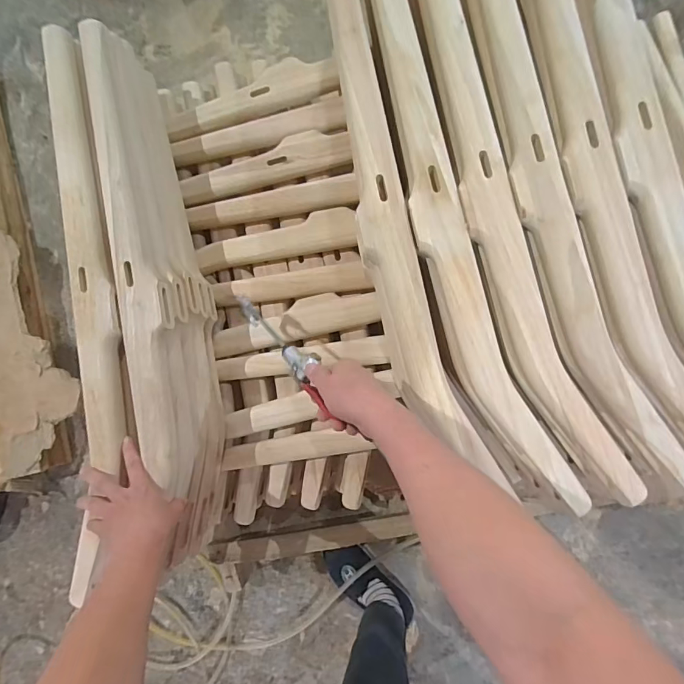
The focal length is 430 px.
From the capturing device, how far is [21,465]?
932 millimetres

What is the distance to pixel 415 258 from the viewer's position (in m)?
0.529

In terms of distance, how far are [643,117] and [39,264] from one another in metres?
1.263

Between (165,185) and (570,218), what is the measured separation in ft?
1.876

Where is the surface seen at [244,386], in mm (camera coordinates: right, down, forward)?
(-167, 76, 740)

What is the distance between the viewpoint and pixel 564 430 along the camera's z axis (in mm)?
513

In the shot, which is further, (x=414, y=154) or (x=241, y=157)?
(x=241, y=157)

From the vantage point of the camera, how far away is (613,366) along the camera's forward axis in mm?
491

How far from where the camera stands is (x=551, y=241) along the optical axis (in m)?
0.508

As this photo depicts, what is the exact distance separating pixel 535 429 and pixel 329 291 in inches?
14.66

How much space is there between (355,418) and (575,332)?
0.950 ft

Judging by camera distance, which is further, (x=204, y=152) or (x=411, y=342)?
(x=204, y=152)

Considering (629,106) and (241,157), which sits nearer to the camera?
(629,106)

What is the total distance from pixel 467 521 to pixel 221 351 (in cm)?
53.8

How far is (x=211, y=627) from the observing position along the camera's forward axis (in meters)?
0.981

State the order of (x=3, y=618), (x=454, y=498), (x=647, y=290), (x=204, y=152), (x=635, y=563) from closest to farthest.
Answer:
(x=454, y=498) < (x=647, y=290) < (x=204, y=152) < (x=635, y=563) < (x=3, y=618)

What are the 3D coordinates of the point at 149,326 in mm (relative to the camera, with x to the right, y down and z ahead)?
(-251, -20, 562)

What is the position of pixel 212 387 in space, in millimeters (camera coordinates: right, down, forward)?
(-203, 71, 674)

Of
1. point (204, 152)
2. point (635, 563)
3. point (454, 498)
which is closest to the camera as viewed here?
point (454, 498)

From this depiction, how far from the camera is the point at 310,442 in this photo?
704 millimetres

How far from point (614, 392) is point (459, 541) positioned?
32.1cm

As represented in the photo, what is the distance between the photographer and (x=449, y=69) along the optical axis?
0.523 m

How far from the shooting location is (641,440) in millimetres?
497
